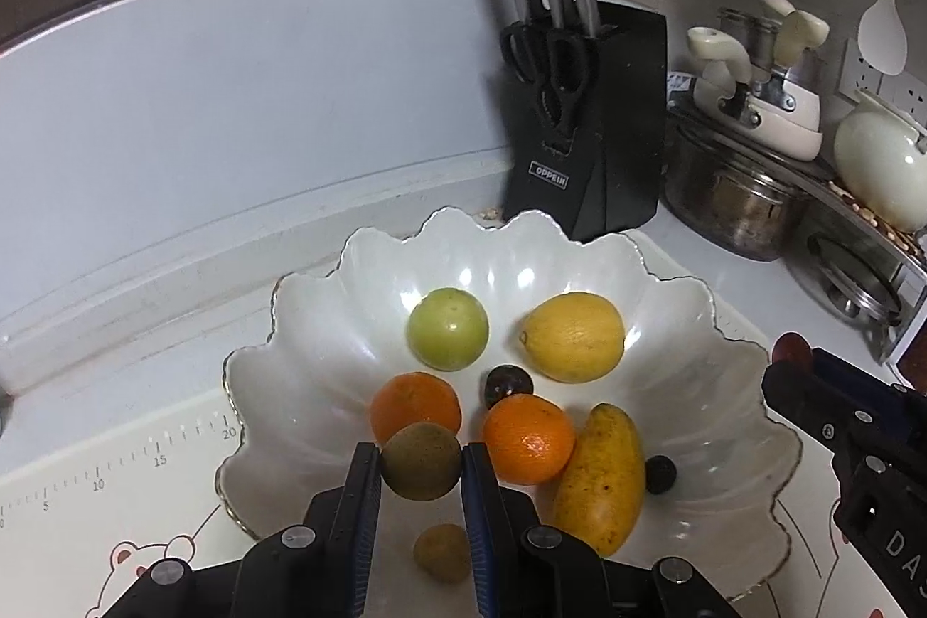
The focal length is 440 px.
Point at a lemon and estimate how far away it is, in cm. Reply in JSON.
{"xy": [573, 337], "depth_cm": 23.2}
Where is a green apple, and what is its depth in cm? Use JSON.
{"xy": [447, 328], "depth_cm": 24.7}
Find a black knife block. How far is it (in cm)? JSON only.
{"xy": [589, 146], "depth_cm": 30.8}
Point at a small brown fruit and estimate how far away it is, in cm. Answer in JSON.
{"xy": [441, 552], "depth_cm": 17.2}
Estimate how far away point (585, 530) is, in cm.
16.4
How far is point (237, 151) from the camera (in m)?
0.281
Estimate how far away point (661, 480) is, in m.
0.203
